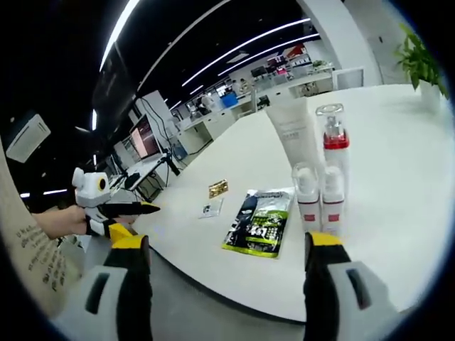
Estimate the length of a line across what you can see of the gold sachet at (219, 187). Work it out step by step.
Actual size ≈ 6.3 cm
Edges: (209, 192), (227, 184)
Size in pixels = √((227 − 209)² + (192 − 184)²) = 20 px
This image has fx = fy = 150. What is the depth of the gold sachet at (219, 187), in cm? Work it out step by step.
Depth = focal length × actual size / size in pixels = 150 × 6.3 / 20 = 47.2 cm
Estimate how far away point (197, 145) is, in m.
4.11
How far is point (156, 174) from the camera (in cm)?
212.7
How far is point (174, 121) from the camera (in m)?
4.01
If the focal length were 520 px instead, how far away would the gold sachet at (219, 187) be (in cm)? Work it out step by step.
Depth = focal length × actual size / size in pixels = 520 × 6.3 / 20 = 163.8 cm
